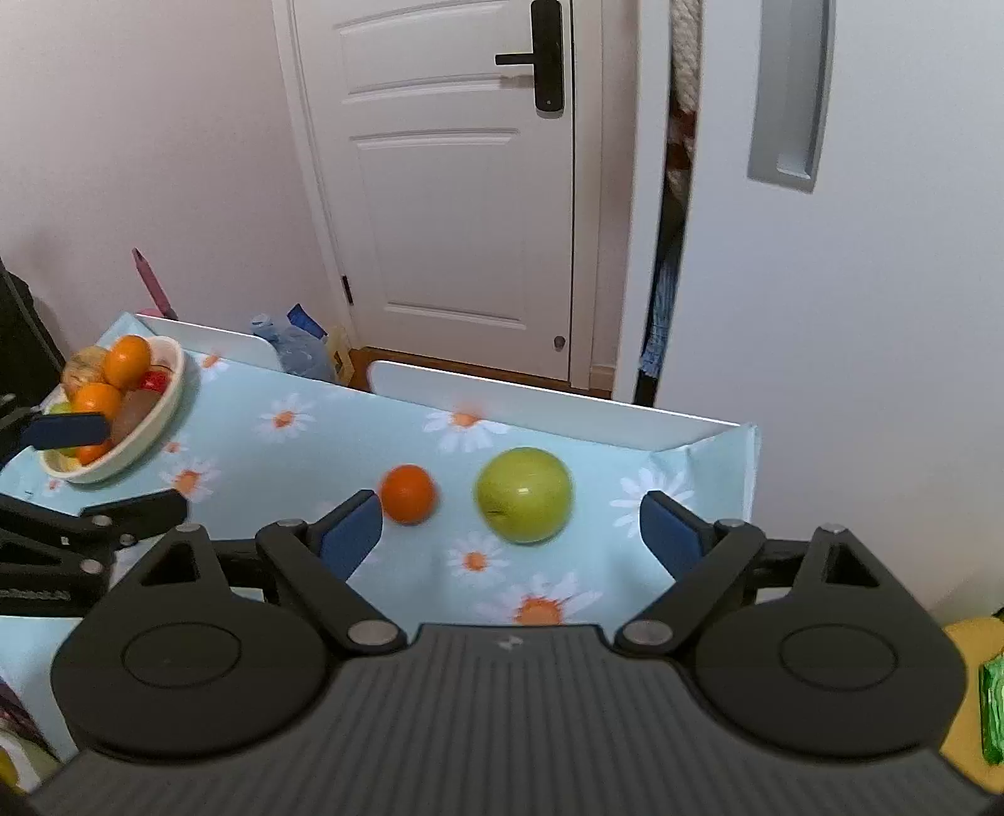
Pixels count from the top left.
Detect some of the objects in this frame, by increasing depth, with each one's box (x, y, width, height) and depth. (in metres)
1. green apple: [474, 447, 99, 97]; 0.243 m
2. small orange fruit: [379, 464, 58, 61]; 0.266 m
3. brown fruit: [111, 389, 50, 57]; 0.319 m
4. small orange fruit: [102, 335, 50, 55]; 0.337 m
5. red fruit: [139, 370, 31, 24]; 0.368 m
6. white bowl: [39, 336, 145, 148]; 0.403 m
7. clear plastic bottle: [251, 314, 85, 69]; 1.038 m
8. white door: [296, 0, 277, 379]; 1.173 m

